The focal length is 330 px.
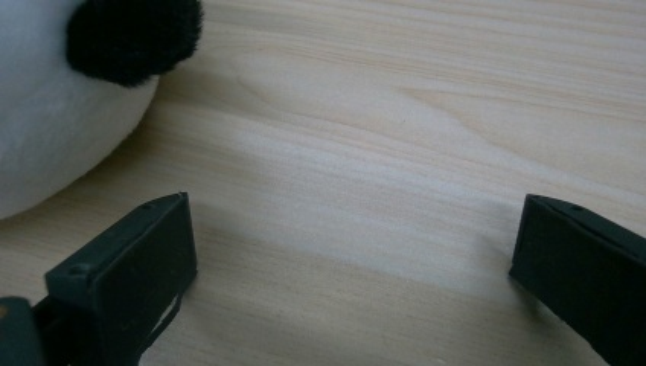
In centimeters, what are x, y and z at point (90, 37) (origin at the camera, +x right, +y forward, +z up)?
(-4.5, 6.3, 2.8)

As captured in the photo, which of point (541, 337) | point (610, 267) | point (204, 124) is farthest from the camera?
point (204, 124)

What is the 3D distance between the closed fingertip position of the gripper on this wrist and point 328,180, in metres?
0.010

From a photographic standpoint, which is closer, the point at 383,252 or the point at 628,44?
the point at 383,252

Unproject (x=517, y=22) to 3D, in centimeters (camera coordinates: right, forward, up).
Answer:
(8.7, 14.6, 7.1)

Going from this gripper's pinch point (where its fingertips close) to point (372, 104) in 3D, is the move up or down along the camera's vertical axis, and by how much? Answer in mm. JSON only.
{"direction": "up", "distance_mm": 37}

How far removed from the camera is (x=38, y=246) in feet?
0.344

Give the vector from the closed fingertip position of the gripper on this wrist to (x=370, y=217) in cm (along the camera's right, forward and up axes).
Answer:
(0.7, -0.5, -0.5)

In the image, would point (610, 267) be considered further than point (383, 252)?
No

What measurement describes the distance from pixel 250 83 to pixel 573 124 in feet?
0.406

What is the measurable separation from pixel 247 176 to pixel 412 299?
0.217ft

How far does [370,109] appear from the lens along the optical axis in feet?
0.416

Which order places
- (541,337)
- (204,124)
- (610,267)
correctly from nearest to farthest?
(610,267) → (541,337) → (204,124)

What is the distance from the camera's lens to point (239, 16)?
0.152m

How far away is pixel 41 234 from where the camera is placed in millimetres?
107

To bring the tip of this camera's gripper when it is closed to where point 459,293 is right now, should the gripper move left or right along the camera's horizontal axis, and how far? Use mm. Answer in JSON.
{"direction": "right", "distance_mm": 31}

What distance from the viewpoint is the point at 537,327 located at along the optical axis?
0.092 m

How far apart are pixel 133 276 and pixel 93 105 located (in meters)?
0.043

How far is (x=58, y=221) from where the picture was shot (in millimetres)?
108

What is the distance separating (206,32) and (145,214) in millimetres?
106

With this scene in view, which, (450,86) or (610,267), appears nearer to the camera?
(610,267)

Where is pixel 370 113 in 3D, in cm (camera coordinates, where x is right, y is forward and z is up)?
(1.8, 12.6, 2.6)

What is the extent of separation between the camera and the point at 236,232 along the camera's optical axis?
106 mm

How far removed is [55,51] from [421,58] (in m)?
0.122

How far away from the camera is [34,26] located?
0.193 ft

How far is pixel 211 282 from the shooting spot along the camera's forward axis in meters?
0.099

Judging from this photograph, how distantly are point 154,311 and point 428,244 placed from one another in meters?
0.077
